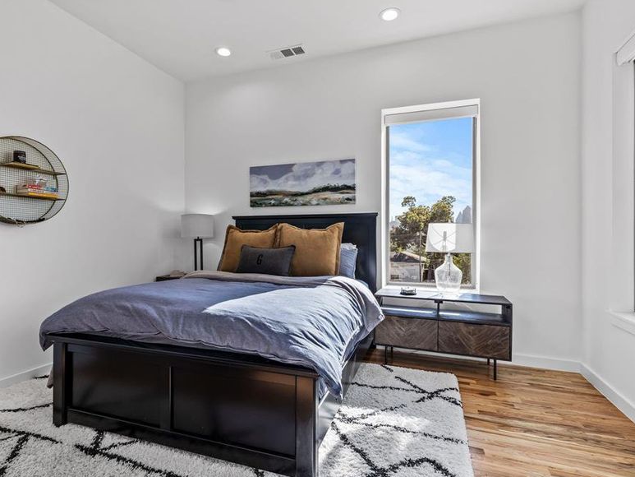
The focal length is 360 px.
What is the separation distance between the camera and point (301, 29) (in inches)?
128

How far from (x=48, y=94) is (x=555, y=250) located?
4.30 metres

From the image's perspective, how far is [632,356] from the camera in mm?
2260

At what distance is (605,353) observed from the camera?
2.62m

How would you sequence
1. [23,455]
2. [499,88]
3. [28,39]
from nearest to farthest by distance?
[23,455] < [28,39] < [499,88]

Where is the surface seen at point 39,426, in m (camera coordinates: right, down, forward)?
(-1.53, 1.04, 1.94)

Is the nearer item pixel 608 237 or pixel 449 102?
pixel 608 237

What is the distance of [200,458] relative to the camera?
1.70 meters

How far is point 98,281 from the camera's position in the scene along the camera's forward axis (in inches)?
128

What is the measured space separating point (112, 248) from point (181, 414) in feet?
7.30

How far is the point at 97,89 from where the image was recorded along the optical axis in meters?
3.22

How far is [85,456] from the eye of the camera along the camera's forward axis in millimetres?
1682

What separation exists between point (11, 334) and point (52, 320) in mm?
1065

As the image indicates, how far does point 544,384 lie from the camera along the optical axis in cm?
274

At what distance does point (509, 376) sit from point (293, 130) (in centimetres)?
300

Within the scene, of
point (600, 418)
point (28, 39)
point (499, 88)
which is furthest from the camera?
point (499, 88)

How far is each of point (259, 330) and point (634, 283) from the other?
2500mm

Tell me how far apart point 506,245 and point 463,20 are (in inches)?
77.3

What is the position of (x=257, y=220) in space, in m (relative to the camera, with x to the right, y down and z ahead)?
(-0.65, -0.19, 3.89)

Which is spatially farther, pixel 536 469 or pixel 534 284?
pixel 534 284

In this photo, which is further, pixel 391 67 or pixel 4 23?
pixel 391 67

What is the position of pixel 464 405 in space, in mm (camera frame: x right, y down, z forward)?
(939, 1066, 2361)

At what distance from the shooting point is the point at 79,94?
305 centimetres
